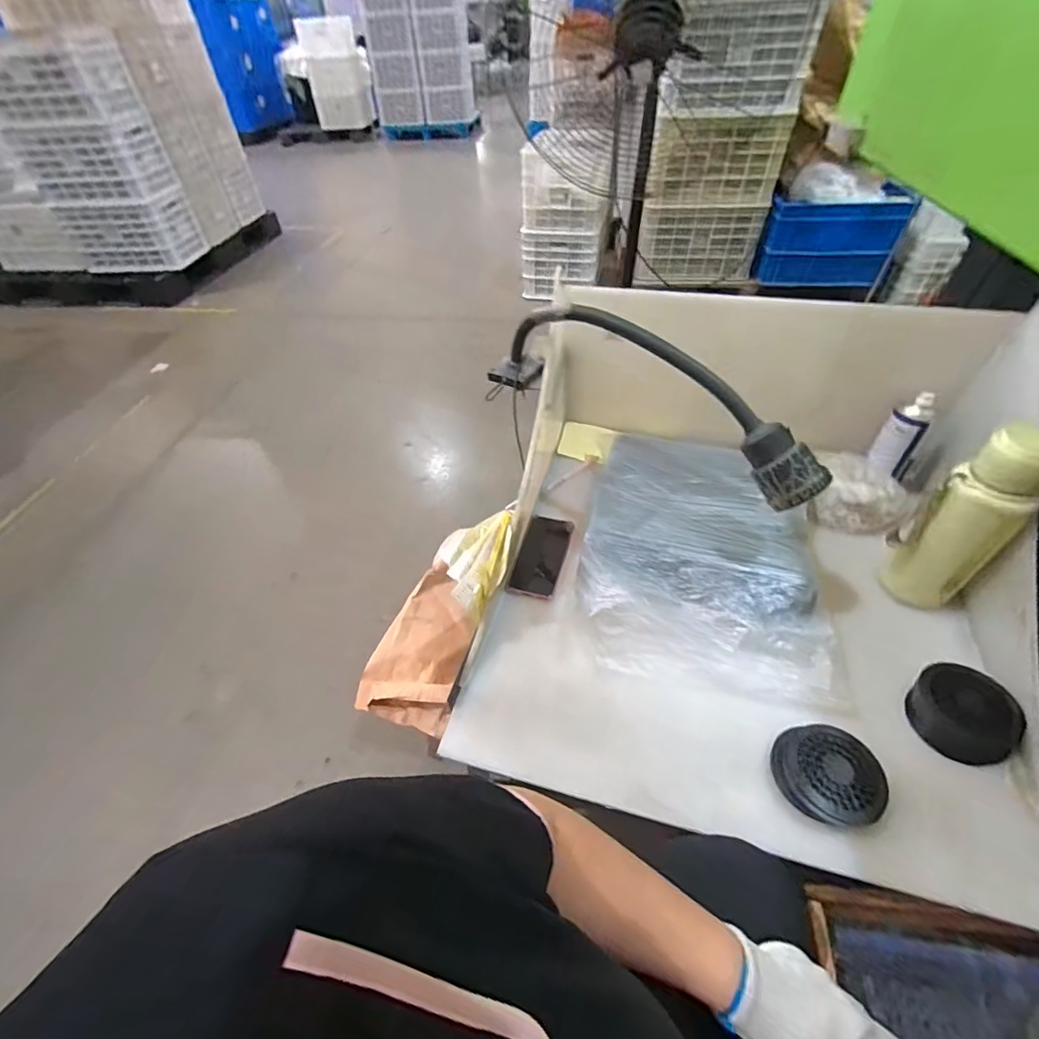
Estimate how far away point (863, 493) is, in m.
0.783
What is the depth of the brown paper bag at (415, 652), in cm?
94.8
